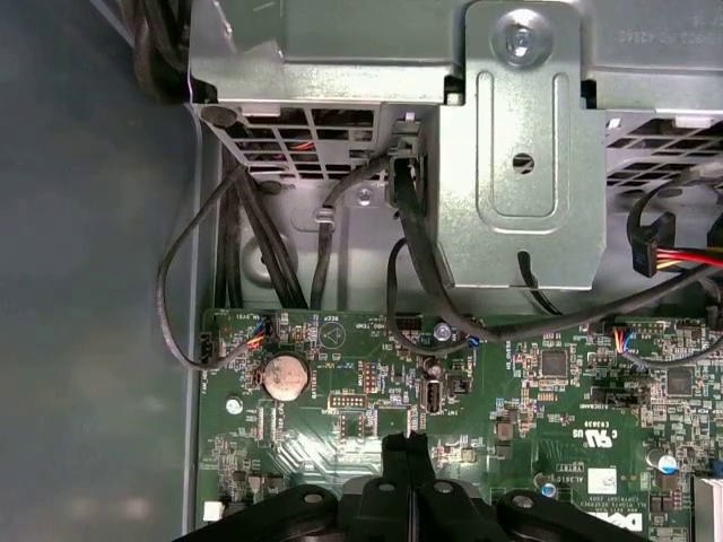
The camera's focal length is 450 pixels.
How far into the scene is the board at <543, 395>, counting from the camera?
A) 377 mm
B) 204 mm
B
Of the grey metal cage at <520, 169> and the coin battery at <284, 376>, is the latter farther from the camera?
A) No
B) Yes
B
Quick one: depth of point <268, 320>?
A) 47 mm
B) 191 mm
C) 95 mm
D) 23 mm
B
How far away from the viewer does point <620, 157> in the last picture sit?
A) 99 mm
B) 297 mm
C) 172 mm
C
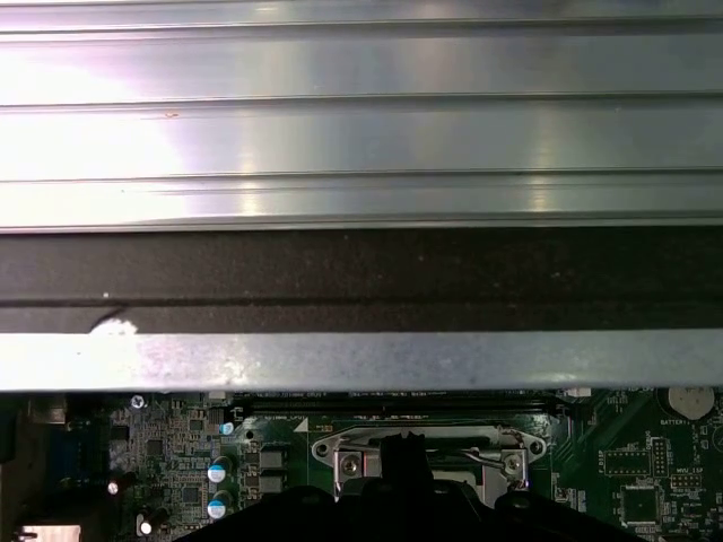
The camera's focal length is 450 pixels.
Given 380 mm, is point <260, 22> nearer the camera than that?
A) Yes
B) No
A
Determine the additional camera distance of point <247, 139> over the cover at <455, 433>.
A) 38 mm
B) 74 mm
A
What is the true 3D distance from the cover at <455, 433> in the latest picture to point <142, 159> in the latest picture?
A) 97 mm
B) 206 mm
B
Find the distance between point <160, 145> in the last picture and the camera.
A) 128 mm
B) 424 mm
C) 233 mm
C
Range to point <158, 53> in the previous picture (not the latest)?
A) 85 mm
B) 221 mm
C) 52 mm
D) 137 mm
D
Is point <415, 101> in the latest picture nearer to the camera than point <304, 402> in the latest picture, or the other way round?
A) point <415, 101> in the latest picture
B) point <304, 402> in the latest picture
B
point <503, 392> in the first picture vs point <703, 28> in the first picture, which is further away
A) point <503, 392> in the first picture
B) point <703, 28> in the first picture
A
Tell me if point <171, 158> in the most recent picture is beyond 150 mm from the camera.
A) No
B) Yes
B
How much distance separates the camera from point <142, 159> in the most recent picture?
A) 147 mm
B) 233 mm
B
